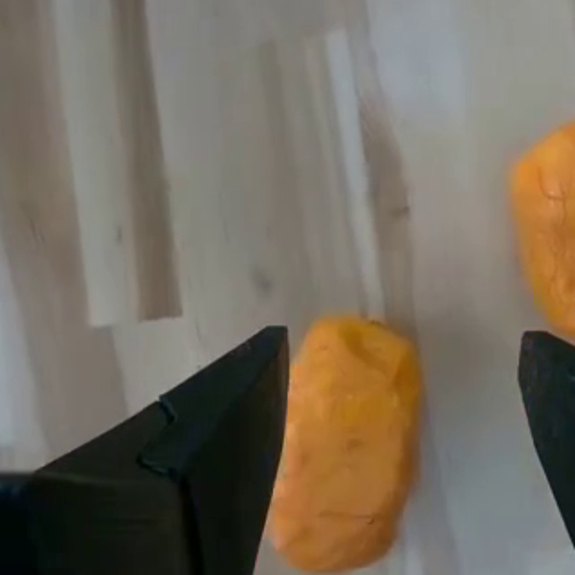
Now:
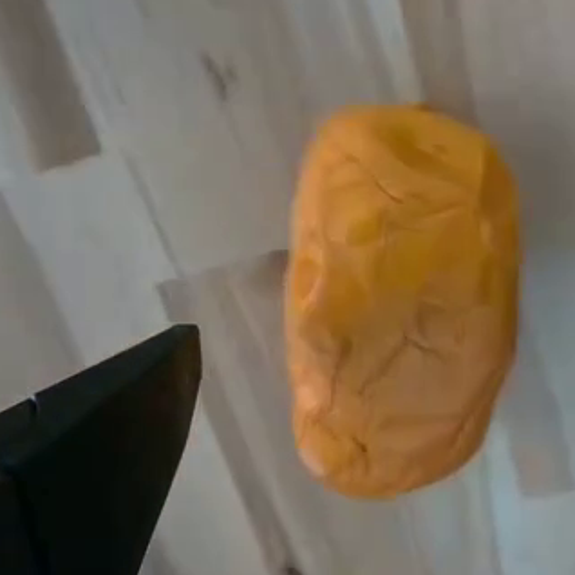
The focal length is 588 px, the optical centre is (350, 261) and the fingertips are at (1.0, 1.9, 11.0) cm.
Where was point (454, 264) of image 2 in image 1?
[373, 416]
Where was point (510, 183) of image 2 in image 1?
[419, 375]
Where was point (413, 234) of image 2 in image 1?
[352, 396]
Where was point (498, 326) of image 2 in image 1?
[398, 459]
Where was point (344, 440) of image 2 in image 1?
[295, 523]
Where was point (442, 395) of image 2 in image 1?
[360, 501]
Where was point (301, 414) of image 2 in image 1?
[272, 502]
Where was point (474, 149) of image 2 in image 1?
[397, 351]
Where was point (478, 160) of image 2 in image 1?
[397, 357]
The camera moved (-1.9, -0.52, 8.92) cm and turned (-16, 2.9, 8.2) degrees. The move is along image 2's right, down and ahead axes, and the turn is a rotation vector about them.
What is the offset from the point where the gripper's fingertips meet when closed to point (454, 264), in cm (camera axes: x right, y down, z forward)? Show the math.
Same point in image 1: (373, 416)
Lens distortion: small
With the camera's turn undone = (373, 416) rotated by (16, -2.9, -8.2) degrees = (352, 246)
Shift in x = 352 − 454 = -102 px
Pixels from centre = 352 − 350 = 2 px
Depth = (focal length × move right − pixels from centre × move ahead) / shift = (588 × (-1.9) − 2 × 8.92) / (-102) = (-1117.2 − 17.84) / (-102) = -1135.04 / (-102) = 11.1 cm
Right of the camera = (x − centre x) × depth / focal length = (454 − 350) × 11.1 / 588 = 2.0 cm
Down from the camera = (y − centre y) × depth / focal length = (264 − 261) × 11.1 / 588 = 0.1 cm
From the fingertips = (right, down, depth) − fingertips = (2.0, 0.1, 11.1) − (1.0, 1.9, 11.0) = (1.0, -1.8, 0.1) cm
Between the fingers? maybe
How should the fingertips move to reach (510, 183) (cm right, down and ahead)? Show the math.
Same point in image 1: (419, 375)
Lens distortion: small
With the camera's turn undone = (419, 375) rotated by (16, -2.9, -8.2) degrees = (392, 201)
Shift in x = 392 − 510 = -118 px
Pixels from centre = 392 − 350 = 42 px
Depth = (focal length × move right − pixels from centre × move ahead) / shift = (588 × (-1.9) − 42 × 8.92) / (-118) = (-1117.2 − 374.64) / (-118) = -1491.84 / (-118) = 12.6 cm
Right of the camera = (x − centre x) × depth / focal length = (510 − 350) × 12.6 / 588 = 3.4 cm
Down from the camera = (y − centre y) × depth / focal length = (183 − 261) × 12.6 / 588 = -1.7 cm
From the fingertips = (right, down, depth) − fingertips = (3.4, -1.7, 12.6) − (1.0, 1.9, 11.0) = (2.4, -3.6, 1.6) cm
Between the fingers? no
